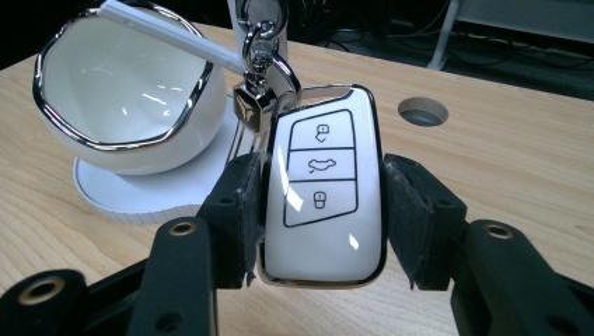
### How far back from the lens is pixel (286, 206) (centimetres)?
9.3

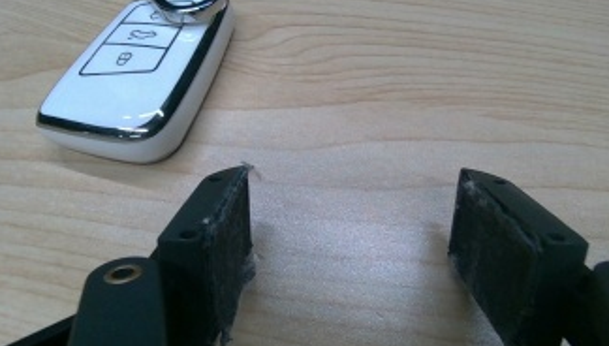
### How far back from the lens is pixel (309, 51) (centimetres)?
14.6

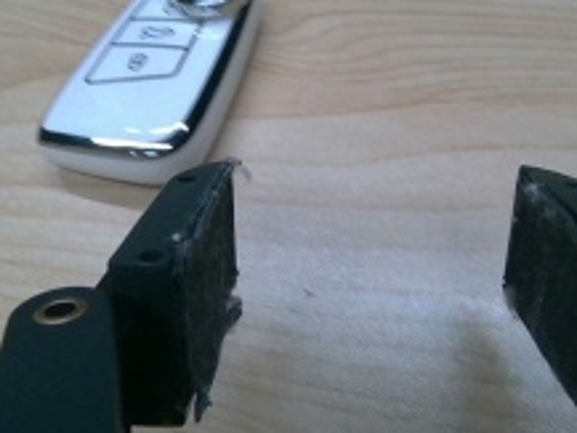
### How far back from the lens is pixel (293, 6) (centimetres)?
17.2

